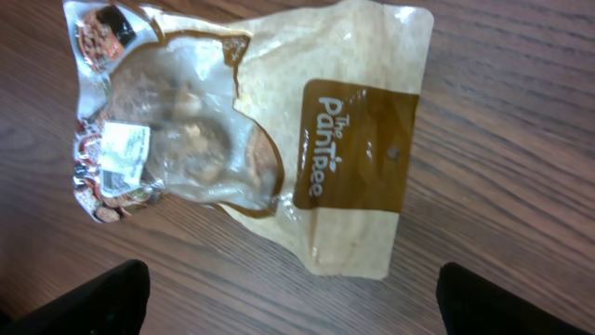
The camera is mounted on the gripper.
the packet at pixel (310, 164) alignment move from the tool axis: 0.008 metres to the right and 0.005 metres up
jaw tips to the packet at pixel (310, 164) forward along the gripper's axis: 0.076 metres
